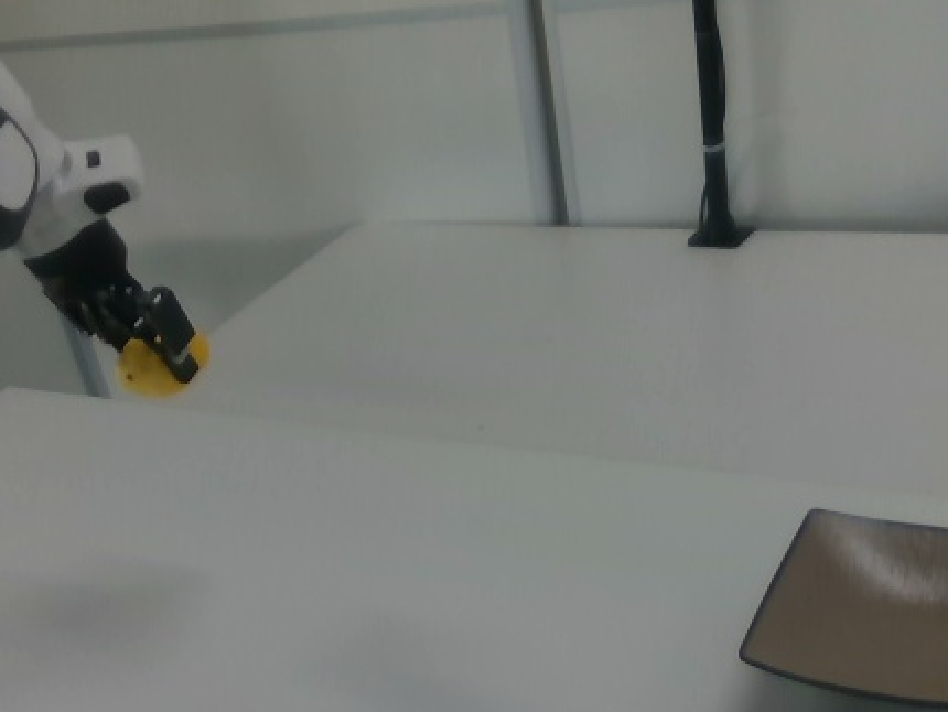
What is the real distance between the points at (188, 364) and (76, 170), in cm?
20.0
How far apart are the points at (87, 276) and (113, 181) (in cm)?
8.6
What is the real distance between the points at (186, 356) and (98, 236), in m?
0.135
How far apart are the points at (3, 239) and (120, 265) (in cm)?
15.8
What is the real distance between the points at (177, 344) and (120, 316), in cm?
5.2
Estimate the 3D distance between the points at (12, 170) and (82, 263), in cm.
13.5
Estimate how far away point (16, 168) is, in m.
0.930
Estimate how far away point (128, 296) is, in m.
1.088
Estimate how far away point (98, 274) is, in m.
1.066
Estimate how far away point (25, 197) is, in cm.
93.3
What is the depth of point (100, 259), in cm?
106.2
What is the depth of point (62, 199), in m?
1.008
